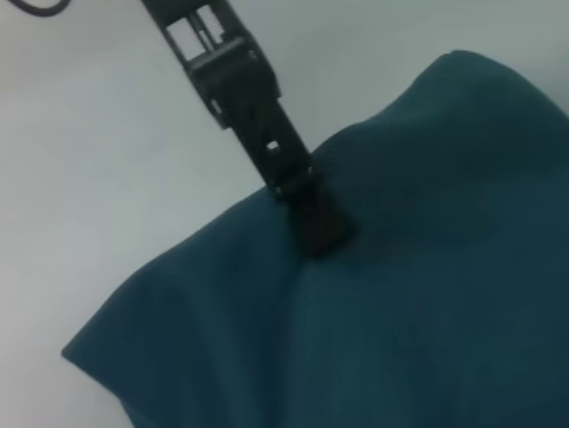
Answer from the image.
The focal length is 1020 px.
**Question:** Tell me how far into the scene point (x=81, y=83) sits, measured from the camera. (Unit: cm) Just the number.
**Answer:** 54.3

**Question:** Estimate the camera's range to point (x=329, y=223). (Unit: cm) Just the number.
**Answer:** 39.8

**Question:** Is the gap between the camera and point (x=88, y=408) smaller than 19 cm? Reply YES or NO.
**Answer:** NO

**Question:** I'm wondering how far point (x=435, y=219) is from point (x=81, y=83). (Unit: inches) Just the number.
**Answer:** 8.7

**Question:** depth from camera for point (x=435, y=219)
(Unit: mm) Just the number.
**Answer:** 416

